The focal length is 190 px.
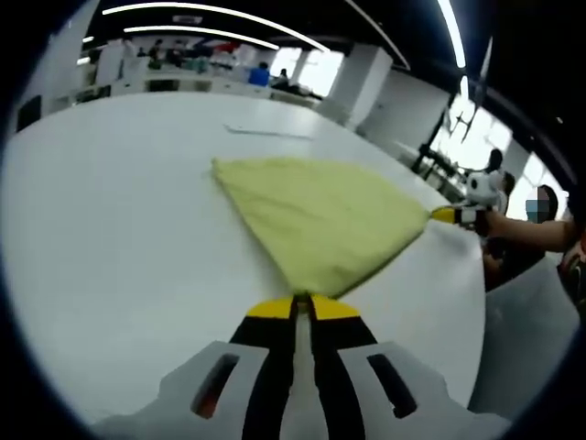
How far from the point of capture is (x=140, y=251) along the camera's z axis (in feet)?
0.35

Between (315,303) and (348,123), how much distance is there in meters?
4.16

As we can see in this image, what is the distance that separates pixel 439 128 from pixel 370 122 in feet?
13.56

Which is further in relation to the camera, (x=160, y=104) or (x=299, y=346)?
(x=160, y=104)

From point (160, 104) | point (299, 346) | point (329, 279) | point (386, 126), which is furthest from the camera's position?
point (386, 126)

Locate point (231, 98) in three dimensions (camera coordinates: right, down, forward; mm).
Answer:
(-298, -500, 688)

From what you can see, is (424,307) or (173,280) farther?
(424,307)

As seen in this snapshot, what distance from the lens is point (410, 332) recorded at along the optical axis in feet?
0.43

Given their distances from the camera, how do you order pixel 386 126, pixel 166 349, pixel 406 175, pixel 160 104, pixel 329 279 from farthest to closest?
pixel 386 126
pixel 406 175
pixel 160 104
pixel 329 279
pixel 166 349

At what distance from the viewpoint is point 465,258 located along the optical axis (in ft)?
0.97

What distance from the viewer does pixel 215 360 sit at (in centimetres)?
4.9

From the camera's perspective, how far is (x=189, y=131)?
29.4 cm

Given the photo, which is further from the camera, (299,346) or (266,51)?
(266,51)

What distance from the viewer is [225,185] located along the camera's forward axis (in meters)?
0.20

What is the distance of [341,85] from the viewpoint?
3547 mm

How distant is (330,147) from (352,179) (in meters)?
0.19

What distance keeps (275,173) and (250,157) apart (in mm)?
62

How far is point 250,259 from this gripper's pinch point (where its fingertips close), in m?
0.04

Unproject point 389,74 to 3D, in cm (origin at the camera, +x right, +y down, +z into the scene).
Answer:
(228.8, -361.1, 364.4)

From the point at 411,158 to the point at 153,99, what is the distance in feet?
7.78

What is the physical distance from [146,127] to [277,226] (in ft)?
1.12

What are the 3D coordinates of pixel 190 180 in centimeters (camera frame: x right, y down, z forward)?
(-12.4, -4.0, 19.2)

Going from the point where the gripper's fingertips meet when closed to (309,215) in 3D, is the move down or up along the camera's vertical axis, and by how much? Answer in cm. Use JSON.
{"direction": "up", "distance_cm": 5.0}

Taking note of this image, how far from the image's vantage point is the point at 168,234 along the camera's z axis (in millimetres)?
130

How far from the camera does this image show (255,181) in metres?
0.22

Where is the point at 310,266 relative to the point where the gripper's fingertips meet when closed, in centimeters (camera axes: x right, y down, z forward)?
(1.0, -1.2, 1.8)

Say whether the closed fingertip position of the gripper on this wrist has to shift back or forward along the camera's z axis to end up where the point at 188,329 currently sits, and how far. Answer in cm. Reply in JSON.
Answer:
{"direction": "back", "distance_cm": 3.8}
